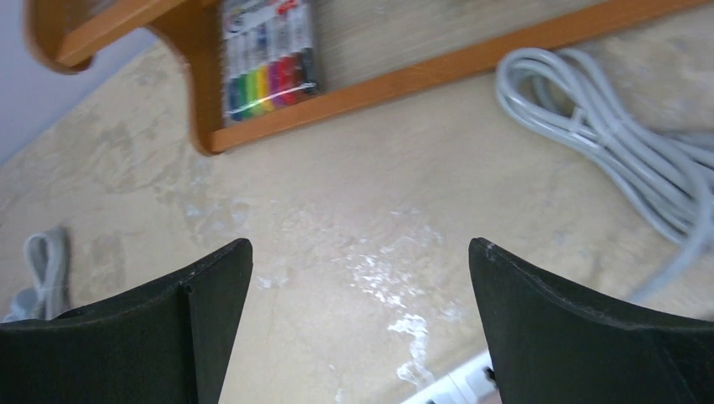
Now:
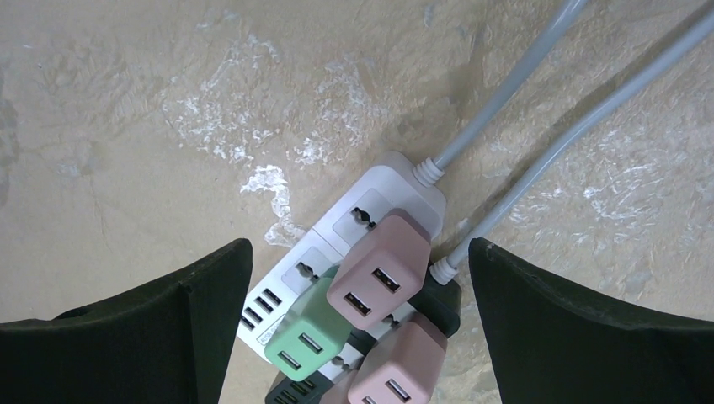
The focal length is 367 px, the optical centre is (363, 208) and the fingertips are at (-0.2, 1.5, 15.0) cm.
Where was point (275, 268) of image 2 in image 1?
[408, 401]
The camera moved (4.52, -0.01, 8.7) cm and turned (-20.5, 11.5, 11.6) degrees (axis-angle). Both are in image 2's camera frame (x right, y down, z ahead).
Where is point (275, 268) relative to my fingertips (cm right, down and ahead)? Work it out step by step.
In image 1: (408, 401)
Lens distortion: small
With the camera's turn undone = (408, 401) rotated by (20.5, -11.5, -11.6) degrees = (354, 250)
Parallax in x = 354 - 275 = 79 px
Pixels from centre = 354 - 363 = -9 px
Depth = (focal length * move right - pixels from centre * move ahead) / parallax = (367 * 4.52 - (-9) * 8.7) / 79 = (1658.84 - (-78.3)) / 79 = 1737.14 / 79 = 22.0 cm
Right of the camera = (x - centre x) * depth / focal length = (275 - 363) * 22.0 / 367 = -5.3 cm
Down from the camera = (y - centre y) * depth / focal length = (268 - 208) * 22.0 / 367 = 3.6 cm
Offset = (right, down, depth) - fingertips = (-5.3, 3.6, 22.0) - (-0.2, 1.5, 15.0) = (-5.1, 2.1, 7.0) cm
Between the fingers? no
